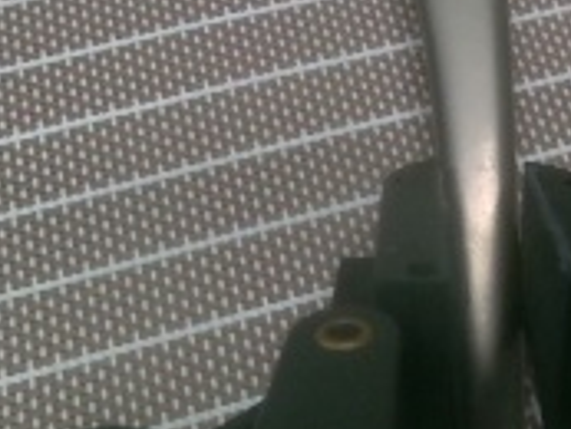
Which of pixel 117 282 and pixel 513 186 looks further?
pixel 117 282

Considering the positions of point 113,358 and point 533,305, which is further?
point 113,358

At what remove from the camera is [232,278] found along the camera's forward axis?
0.113 metres

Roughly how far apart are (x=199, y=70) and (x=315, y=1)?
0.023 metres

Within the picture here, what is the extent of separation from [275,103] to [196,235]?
0.082 ft

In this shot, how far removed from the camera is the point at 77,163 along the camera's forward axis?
0.120 metres

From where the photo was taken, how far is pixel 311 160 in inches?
4.58

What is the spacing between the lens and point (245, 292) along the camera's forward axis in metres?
0.112

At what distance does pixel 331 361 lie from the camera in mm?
68

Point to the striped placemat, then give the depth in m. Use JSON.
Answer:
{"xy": [179, 113], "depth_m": 0.121}

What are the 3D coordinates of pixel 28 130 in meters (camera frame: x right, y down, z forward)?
(-0.040, -0.014, 0.123)

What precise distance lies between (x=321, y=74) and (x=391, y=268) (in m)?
0.053

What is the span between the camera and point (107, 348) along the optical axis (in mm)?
113

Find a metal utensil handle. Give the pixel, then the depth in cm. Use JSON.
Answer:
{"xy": [463, 44], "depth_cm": 9.7}

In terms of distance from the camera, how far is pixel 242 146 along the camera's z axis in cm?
11.8

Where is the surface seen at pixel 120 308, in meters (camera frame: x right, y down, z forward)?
(-0.024, 0.014, 0.114)

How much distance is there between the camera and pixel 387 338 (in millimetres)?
70

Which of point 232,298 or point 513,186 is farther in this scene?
point 232,298
